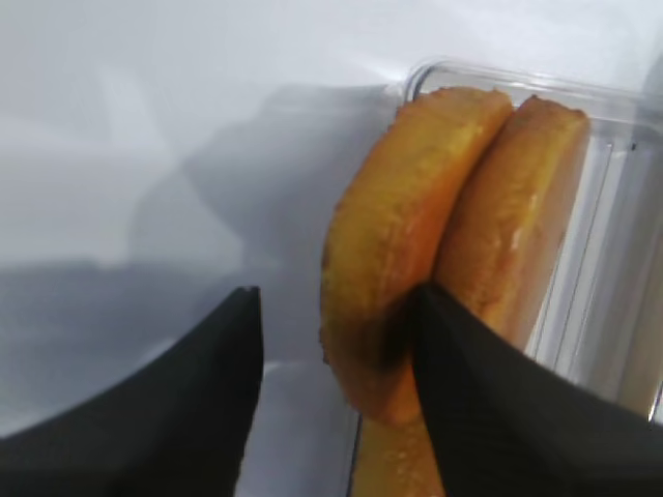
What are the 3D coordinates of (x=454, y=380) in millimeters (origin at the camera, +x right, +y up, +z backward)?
(21, -27, -89)

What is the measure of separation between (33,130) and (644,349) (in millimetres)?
268

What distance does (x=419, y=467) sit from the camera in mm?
154

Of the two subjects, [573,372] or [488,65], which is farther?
[573,372]

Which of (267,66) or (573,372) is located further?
(573,372)

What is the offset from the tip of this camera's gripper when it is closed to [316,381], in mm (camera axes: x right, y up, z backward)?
(-8, -38, -92)

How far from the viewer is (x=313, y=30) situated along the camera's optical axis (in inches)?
7.03

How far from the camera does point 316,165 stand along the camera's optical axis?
7.49 inches

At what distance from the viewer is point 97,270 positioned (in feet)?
0.605

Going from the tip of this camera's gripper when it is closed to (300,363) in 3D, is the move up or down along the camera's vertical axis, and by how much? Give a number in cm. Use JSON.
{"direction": "down", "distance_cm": 3.0}

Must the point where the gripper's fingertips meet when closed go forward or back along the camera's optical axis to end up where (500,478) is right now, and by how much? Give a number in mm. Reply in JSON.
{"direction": "back", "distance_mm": 55}

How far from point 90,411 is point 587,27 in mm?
210

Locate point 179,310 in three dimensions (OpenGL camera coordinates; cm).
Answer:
(-5.8, -3.3, -19.4)

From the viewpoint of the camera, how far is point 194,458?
0.070 metres

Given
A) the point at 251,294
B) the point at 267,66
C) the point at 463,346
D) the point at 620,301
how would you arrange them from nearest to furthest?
the point at 463,346, the point at 251,294, the point at 267,66, the point at 620,301

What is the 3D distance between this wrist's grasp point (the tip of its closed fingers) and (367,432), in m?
0.059

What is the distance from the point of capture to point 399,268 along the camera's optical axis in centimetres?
10.8

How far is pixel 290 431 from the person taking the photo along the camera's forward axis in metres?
0.216

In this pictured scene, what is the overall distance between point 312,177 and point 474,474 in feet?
0.426

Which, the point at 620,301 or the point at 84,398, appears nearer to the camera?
the point at 84,398

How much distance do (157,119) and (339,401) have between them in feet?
0.441

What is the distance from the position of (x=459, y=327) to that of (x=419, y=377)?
2.5 cm

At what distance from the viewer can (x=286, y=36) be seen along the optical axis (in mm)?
177

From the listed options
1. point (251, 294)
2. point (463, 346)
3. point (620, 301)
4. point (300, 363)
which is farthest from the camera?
point (620, 301)

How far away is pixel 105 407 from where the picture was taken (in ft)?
0.226

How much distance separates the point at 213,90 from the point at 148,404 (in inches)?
5.11

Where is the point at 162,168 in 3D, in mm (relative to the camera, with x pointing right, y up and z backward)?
(-60, 20, -180)
